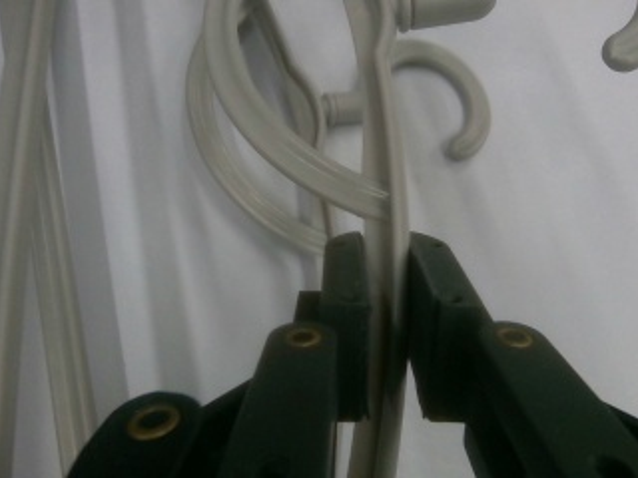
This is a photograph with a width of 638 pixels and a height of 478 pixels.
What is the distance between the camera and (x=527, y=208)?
0.189 metres

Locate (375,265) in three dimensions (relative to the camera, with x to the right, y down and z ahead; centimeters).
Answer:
(1.2, 0.6, 9.3)

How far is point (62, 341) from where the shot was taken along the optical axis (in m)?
0.129

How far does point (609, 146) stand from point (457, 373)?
0.193 metres

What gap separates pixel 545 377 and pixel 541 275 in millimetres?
135

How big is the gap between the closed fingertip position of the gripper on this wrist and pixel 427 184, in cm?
8.5

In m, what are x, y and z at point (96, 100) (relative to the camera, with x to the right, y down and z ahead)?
(-0.085, -0.053, 0.169)

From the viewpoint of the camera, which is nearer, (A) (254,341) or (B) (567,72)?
(A) (254,341)

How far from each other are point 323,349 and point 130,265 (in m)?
0.109

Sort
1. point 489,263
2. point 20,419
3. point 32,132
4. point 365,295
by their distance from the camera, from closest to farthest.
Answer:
point 365,295, point 20,419, point 32,132, point 489,263

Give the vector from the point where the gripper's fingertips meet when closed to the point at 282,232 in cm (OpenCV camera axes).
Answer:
(-2.8, -1.1, 4.9)

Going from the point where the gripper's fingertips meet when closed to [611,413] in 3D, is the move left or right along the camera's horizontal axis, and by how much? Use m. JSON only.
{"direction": "right", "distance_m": 0.023}

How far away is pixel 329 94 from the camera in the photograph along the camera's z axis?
0.181 metres

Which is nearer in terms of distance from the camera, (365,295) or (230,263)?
(365,295)

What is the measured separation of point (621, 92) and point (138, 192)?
24.3 centimetres

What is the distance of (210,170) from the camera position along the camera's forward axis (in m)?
0.165

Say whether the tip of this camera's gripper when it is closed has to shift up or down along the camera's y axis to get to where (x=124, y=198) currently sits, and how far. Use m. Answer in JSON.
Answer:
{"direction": "up", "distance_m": 0.023}

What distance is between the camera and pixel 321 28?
0.650ft

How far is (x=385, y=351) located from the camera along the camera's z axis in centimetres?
8.9

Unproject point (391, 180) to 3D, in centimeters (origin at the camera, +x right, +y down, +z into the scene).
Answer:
(1.6, -1.3, 9.5)

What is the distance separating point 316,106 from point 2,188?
112 mm

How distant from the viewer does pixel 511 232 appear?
18.4cm

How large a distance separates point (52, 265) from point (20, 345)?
2.5 centimetres

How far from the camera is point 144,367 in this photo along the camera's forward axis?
5.70 inches

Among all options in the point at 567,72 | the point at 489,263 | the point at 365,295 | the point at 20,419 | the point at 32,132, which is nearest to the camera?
the point at 365,295

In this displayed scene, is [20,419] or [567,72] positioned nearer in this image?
[20,419]

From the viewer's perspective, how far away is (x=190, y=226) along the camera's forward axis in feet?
0.529
